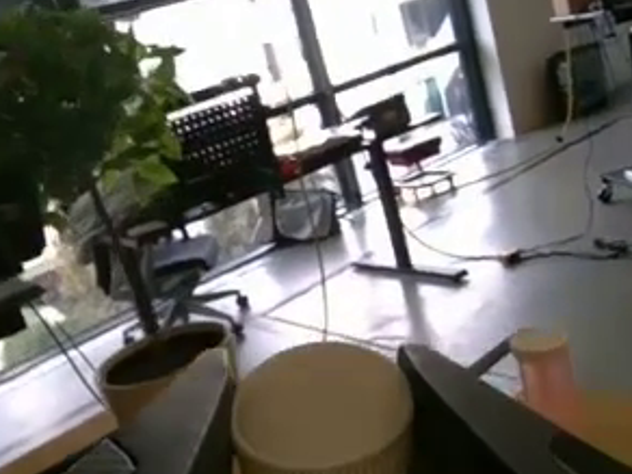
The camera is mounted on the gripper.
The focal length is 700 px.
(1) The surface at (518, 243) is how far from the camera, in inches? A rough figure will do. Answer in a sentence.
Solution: The distance from the camera to the surface at (518, 243) is 136 inches.
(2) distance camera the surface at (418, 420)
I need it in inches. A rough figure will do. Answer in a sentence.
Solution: The estimated depth of the surface at (418, 420) from the camera is 4 inches.
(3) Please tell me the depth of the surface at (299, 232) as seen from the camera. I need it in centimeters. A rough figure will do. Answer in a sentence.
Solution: The distance between the lens and the surface at (299, 232) is 443 centimeters.
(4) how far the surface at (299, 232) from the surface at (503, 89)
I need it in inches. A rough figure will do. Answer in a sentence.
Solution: The actual distance between the surface at (299, 232) and the surface at (503, 89) is close to 78 inches.
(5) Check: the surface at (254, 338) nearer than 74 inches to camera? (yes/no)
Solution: No
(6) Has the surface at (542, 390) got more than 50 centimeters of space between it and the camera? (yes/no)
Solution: No
